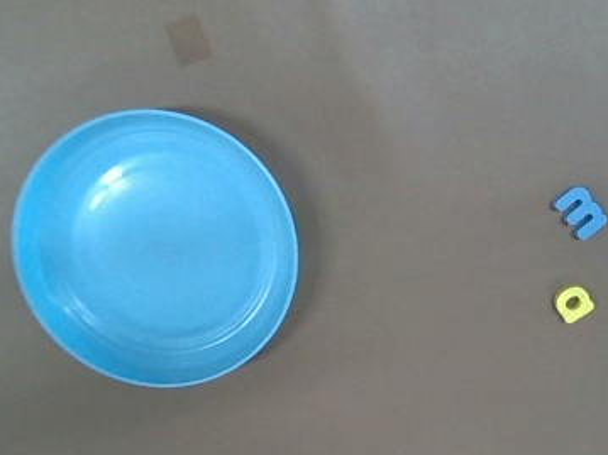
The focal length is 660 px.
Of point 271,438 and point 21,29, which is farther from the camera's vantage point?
point 271,438

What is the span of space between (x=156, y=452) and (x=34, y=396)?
0.340 feet

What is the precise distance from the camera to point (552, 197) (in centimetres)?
46.2

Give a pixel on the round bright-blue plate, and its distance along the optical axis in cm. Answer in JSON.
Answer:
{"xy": [154, 247], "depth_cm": 48.1}

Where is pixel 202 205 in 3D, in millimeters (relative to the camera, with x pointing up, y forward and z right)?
(15, 472, -71)

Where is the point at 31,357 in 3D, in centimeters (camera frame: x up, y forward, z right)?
(-10.0, 50.8, -20.8)

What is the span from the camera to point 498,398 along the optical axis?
1.621 feet

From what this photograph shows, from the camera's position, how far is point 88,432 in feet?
1.70

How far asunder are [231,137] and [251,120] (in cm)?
2.8

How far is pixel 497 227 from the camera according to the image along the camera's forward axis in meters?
0.47

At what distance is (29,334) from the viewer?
505 mm

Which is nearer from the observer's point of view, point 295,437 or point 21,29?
point 21,29

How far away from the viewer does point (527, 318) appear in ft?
1.57

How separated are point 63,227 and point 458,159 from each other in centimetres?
28.3

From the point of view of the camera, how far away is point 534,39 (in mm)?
442

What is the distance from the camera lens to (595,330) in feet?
1.57

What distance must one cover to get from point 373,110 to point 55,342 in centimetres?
29.4
